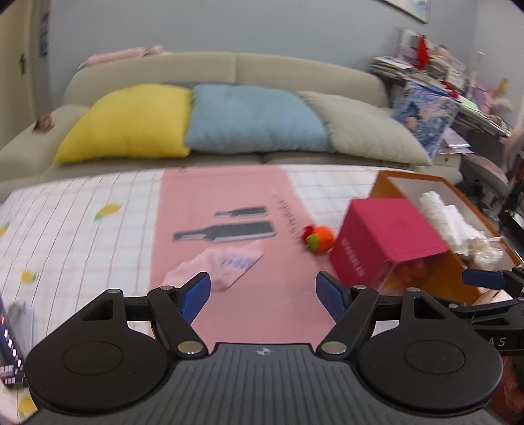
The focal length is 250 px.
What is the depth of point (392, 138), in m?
0.71
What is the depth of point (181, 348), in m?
0.06
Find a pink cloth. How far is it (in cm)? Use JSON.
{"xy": [224, 264], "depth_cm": 36.1}
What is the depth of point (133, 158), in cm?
58.7
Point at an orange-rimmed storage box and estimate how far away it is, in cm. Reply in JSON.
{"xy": [444, 283], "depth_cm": 27.0}
